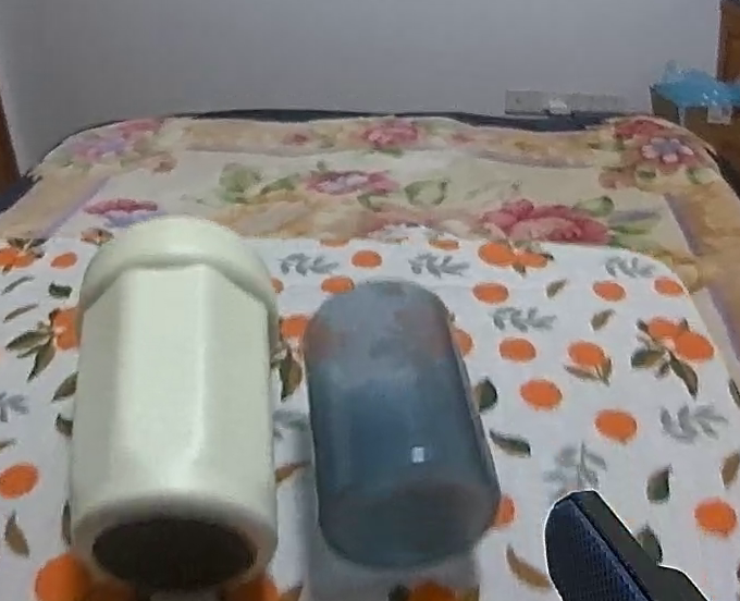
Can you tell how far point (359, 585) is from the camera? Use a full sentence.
Measured from the camera, point (359, 585) is 23.2 centimetres away.
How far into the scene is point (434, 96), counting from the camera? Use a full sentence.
From where the picture was taken, point (434, 96) is about 217.1 centimetres away.
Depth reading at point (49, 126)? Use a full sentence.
The camera is separated from point (49, 126) by 224.8 centimetres.
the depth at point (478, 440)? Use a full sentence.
The camera sees point (478, 440) at a depth of 22.1 centimetres.
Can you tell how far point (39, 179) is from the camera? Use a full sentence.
In camera coordinates, point (39, 179) has a depth of 119.8 centimetres.
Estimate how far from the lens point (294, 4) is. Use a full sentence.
From the lens, point (294, 4) is about 200.5 centimetres away.
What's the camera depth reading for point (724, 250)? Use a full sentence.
The distance between the lens and point (724, 250) is 93.6 centimetres.
